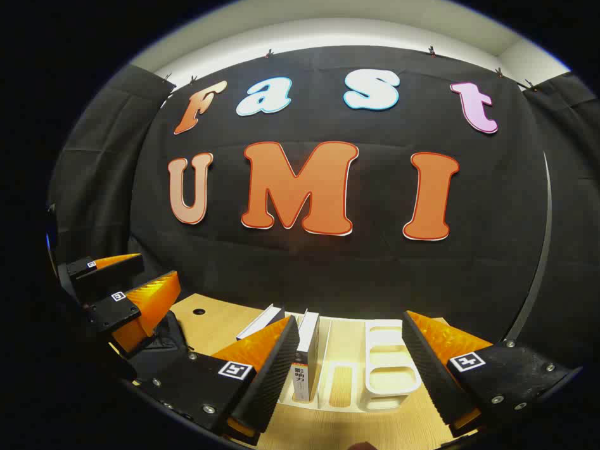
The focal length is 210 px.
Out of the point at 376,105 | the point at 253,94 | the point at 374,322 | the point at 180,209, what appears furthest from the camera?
the point at 180,209

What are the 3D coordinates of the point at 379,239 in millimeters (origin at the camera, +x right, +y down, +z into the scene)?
(236, 48, 574)

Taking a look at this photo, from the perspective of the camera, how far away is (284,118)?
23.12 inches

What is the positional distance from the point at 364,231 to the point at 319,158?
278 mm

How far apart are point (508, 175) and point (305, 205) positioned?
2.423 feet

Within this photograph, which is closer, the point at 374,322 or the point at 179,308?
the point at 374,322

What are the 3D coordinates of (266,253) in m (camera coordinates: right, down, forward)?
(-0.119, 0.109, 0.694)

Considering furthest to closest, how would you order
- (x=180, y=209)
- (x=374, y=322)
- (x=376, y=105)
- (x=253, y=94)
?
(x=180, y=209) → (x=253, y=94) → (x=376, y=105) → (x=374, y=322)

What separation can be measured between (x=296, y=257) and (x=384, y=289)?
322mm

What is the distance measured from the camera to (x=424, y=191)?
507 mm

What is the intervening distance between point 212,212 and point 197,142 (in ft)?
1.097

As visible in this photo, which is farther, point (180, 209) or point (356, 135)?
point (180, 209)

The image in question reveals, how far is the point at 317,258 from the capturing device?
0.643 metres

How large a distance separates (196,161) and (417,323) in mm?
846

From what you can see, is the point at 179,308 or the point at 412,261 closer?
the point at 412,261

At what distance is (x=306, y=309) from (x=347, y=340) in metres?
0.288

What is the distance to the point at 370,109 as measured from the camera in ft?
1.665

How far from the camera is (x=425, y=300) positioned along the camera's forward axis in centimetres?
57.8

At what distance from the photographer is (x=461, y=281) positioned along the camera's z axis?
524 millimetres

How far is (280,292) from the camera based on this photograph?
2.373 ft

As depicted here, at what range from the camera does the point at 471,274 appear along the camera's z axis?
0.507m

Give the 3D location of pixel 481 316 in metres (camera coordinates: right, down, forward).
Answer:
(0.736, 0.445, 0.505)

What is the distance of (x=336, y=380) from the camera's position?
1.187ft
